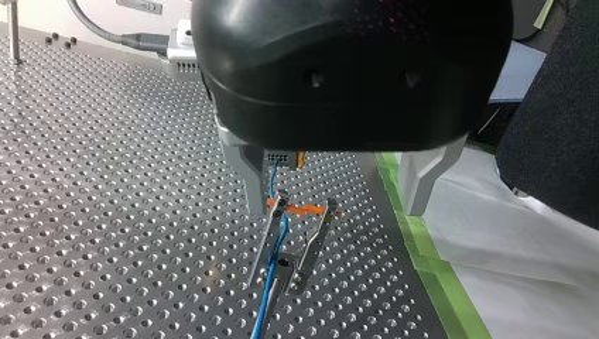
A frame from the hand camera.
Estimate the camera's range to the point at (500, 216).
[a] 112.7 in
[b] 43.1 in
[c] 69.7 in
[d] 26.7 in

d

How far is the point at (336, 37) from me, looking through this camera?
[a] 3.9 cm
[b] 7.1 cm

b

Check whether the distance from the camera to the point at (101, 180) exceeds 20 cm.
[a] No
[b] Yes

b

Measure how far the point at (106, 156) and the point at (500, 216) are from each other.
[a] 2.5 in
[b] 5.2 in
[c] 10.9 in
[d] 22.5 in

d

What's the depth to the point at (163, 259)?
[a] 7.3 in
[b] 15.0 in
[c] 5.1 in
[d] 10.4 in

b

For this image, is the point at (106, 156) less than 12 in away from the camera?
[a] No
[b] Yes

a

